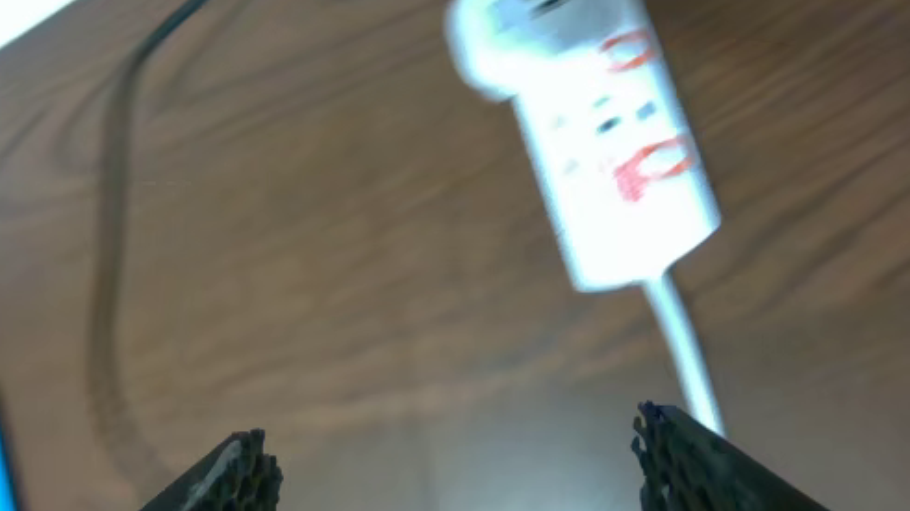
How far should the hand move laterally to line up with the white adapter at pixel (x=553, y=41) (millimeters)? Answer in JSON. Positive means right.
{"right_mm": 52}
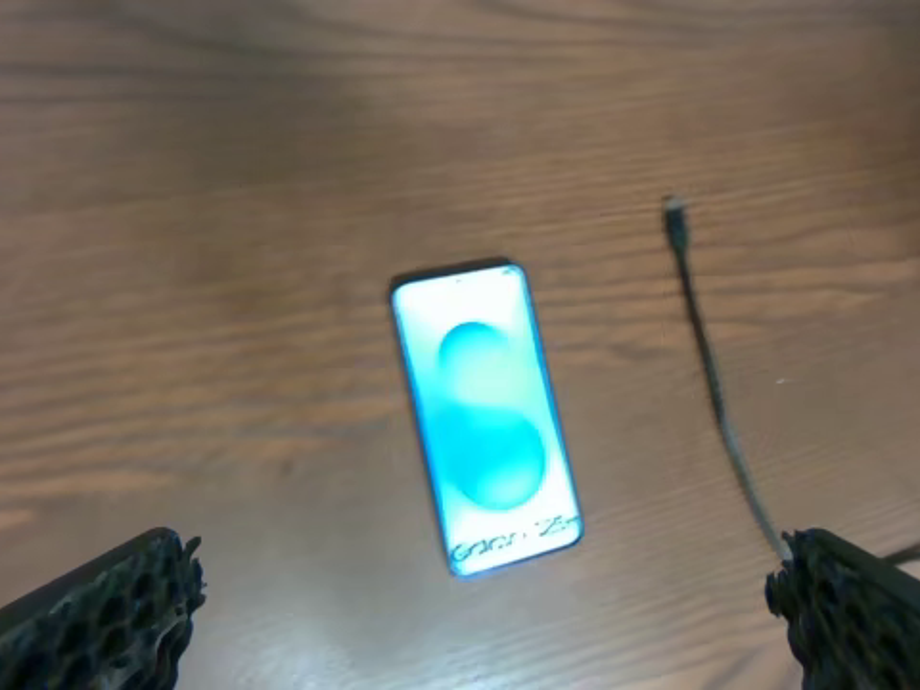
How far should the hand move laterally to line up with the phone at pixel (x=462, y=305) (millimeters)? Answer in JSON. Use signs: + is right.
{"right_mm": -10}
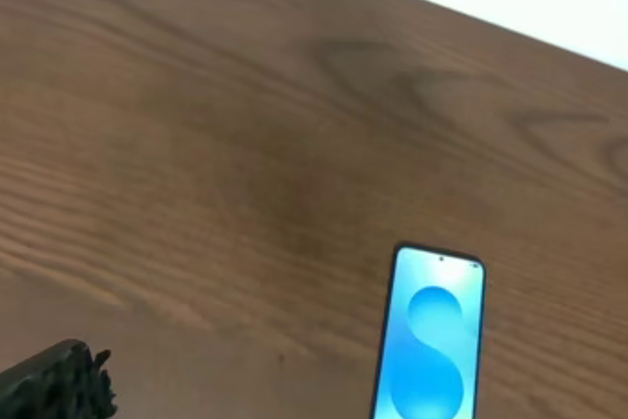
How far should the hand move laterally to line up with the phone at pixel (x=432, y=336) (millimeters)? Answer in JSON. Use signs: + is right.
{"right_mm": 38}
